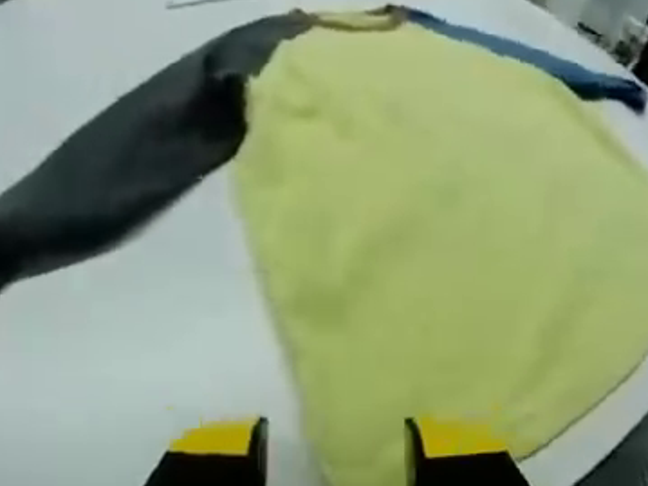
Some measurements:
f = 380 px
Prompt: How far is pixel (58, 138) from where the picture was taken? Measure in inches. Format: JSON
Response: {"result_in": 9.2}

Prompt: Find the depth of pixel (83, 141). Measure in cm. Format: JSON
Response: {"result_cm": 22.9}

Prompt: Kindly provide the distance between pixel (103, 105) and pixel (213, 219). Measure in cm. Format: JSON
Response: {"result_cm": 17.0}

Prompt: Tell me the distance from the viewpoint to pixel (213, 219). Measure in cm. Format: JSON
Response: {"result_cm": 19.6}

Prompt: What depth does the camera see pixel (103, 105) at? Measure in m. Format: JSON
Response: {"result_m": 0.260}

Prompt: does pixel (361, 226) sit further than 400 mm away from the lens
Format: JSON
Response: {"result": false}

